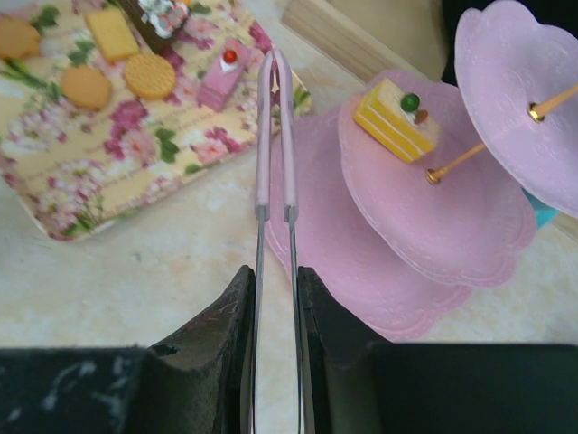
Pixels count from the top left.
Point [543, 310] lies at roughly 48.4 cm from the camera.
Out of point [433, 76] and point [218, 70], closest to the camera is point [218, 70].
The distance between the lens and point [280, 200] is 38.8 cm.
When point [472, 281] and point [315, 177] are compared by camera distance, the farther is point [315, 177].
Point [220, 157] sits 38.2 cm from the camera.
Point [218, 70] lies at a distance from point [280, 200] of about 13.9 cm.
